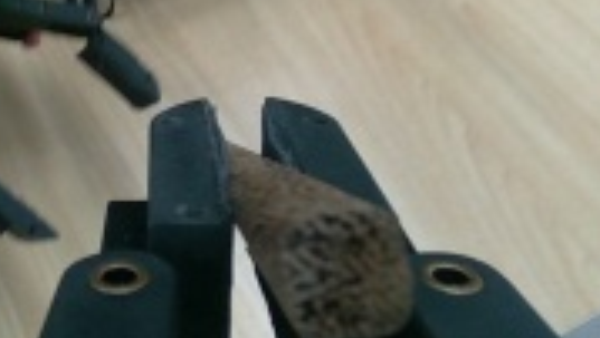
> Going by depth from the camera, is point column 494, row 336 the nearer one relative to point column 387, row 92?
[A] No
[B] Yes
[B] Yes
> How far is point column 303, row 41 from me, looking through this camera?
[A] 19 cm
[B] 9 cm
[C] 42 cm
[C] 42 cm
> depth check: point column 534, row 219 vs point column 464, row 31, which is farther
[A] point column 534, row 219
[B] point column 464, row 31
[B] point column 464, row 31
